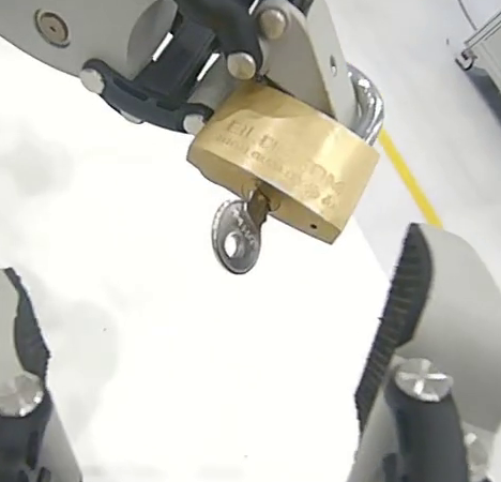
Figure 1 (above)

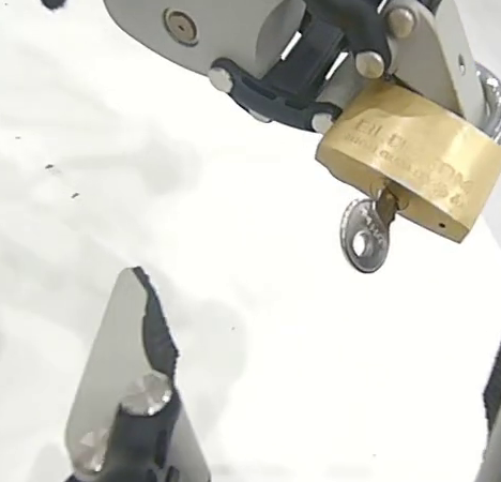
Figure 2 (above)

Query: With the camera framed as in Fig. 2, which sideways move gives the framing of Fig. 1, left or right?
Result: Right.
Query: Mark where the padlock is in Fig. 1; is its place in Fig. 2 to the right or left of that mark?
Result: Right.
